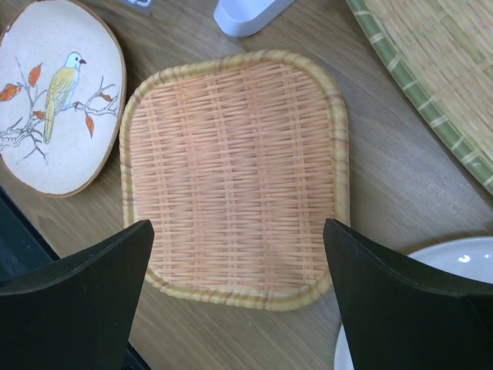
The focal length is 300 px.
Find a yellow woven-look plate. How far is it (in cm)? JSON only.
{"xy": [235, 167], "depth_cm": 25.6}
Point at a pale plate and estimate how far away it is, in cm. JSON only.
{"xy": [463, 257], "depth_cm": 19.5}
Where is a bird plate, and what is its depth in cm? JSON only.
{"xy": [64, 75], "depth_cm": 31.6}
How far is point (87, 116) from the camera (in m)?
0.306
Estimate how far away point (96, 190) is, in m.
0.322
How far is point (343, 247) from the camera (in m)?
0.117
